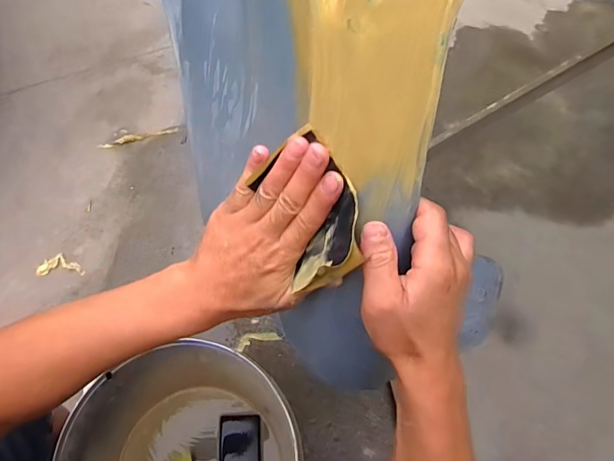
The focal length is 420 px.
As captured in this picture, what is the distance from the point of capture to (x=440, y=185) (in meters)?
1.18

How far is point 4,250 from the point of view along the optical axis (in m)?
1.00

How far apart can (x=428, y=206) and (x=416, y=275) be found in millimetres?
48

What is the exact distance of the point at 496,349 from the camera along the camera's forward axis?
0.93 m

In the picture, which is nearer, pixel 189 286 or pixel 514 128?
pixel 189 286

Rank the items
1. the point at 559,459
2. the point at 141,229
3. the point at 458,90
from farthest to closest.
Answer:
the point at 458,90 > the point at 141,229 > the point at 559,459

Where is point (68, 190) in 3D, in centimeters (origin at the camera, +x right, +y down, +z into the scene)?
(-67.5, -11.3, 110.9)

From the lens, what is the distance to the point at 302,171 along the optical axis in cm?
28.1

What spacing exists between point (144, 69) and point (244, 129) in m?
1.34

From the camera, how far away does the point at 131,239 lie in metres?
1.05

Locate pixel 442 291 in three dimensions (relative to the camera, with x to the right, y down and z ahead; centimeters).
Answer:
(8.7, 4.0, 28.2)

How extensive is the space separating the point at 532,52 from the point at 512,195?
27.91 inches

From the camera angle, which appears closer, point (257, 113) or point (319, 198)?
point (319, 198)

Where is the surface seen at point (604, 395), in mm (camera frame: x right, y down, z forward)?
(602, 338, 924)

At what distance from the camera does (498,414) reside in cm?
88.6

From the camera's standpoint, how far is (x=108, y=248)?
40.51 inches

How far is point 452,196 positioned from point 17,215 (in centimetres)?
119.2

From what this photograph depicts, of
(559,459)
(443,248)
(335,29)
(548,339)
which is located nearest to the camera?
(335,29)

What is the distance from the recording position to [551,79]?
0.92 metres

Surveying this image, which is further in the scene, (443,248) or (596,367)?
(596,367)

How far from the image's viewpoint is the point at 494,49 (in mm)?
1550

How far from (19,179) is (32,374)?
1076mm

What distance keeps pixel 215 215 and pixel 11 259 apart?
37.66 inches
